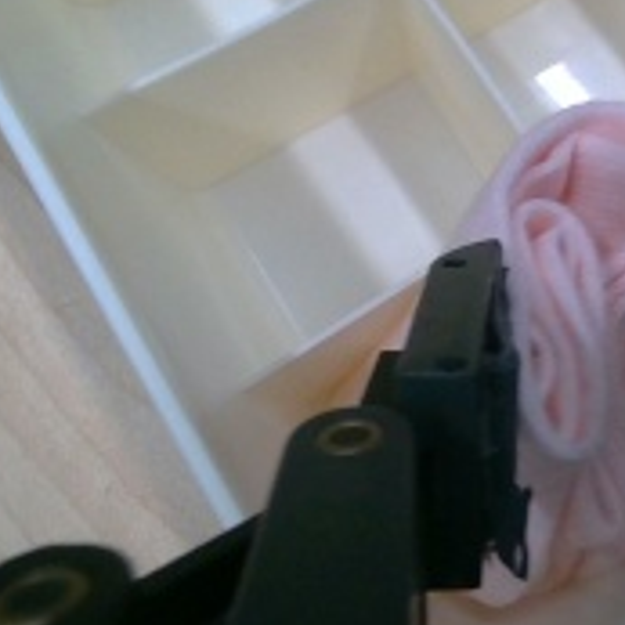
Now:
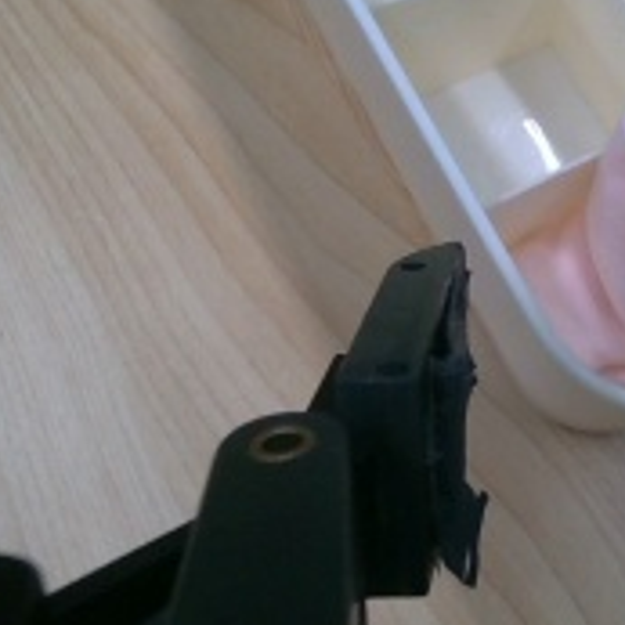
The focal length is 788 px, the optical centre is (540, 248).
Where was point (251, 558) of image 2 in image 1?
on the gripper
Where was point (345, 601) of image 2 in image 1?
on the gripper
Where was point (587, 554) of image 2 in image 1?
out of view
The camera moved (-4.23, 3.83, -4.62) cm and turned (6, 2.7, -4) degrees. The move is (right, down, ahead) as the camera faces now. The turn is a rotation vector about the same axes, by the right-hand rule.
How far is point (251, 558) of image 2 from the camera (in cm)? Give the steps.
Same point in image 1: it moves with the camera, so can't triangulate
Depth by eye ~ 5.4 cm
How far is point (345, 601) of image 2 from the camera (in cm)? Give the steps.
Same point in image 1: it moves with the camera, so can't triangulate
Depth by eye ~ 5.1 cm
